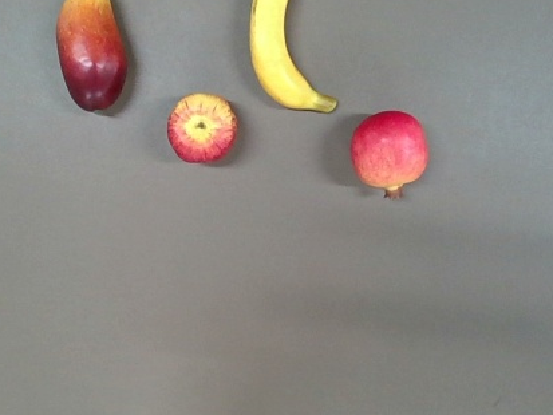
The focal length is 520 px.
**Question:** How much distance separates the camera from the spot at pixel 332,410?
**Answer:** 62.6 centimeters.

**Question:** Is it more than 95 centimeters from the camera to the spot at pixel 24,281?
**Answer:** No.

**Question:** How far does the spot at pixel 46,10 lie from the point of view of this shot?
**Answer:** 55.1 centimeters.

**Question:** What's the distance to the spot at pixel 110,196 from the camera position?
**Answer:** 58.1 centimeters.

